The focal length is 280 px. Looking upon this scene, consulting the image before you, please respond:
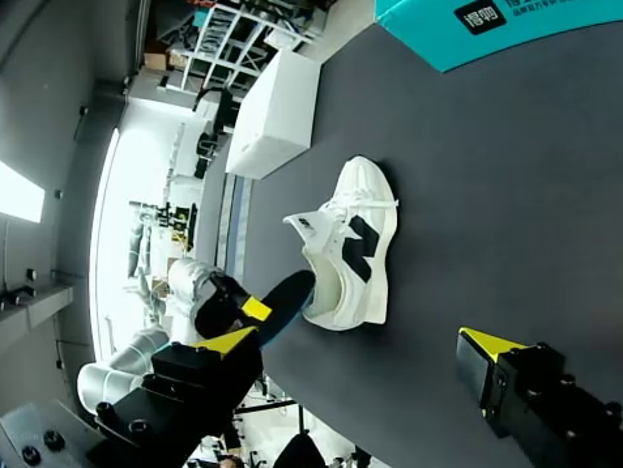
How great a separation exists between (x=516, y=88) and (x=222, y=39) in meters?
4.021

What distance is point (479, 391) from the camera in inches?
2.67

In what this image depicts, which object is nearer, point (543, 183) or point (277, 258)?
point (543, 183)

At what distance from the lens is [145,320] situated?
1655 millimetres

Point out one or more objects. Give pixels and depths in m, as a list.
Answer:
- shoe [354,245]: 0.402 m
- white box [277,113]: 0.656 m

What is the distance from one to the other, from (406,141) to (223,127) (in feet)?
12.104

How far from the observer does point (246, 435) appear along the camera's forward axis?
3.644 m

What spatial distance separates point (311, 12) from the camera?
2656mm

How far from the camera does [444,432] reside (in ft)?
0.932

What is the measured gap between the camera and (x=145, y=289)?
1416 mm

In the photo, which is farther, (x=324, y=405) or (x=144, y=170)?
(x=144, y=170)

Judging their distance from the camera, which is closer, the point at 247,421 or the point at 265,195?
the point at 265,195

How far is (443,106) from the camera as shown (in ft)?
1.174

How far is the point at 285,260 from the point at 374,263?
38.8cm

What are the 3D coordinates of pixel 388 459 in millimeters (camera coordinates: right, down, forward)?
(116, 409, 357)

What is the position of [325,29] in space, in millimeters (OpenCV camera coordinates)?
(57, -2473, 2661)

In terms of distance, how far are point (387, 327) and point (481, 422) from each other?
0.711ft

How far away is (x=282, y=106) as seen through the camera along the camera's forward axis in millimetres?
663
